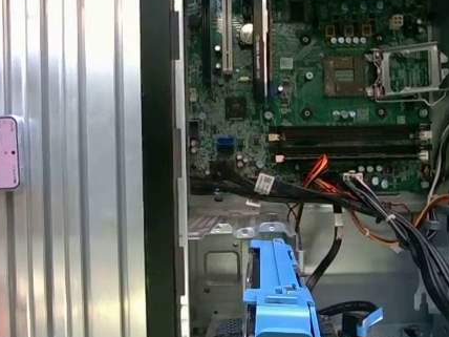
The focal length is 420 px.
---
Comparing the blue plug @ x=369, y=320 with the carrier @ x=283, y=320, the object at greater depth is the blue plug.
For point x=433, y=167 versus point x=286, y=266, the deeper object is point x=433, y=167.
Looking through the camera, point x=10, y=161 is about 17.4 inches away.
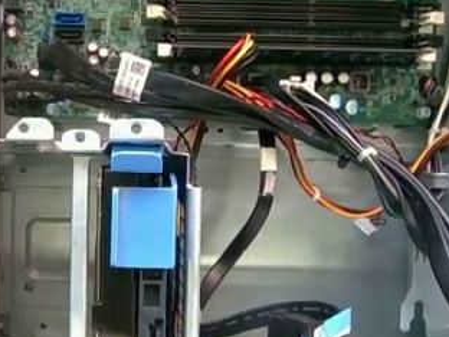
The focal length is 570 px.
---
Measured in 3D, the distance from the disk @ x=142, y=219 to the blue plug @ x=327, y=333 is 2.5 inches.
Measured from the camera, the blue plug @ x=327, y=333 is 6.5 inches away.
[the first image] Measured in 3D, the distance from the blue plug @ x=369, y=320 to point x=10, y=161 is 14.9 inches.
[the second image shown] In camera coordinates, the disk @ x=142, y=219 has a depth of 7.2 inches.
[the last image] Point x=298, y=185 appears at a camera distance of 13.8 inches.
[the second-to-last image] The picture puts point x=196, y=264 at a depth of 17.1 inches.
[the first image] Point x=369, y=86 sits 16.2 inches from the camera.
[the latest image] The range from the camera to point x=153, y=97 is 10.0 inches.
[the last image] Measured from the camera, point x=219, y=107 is 10.2 inches away.
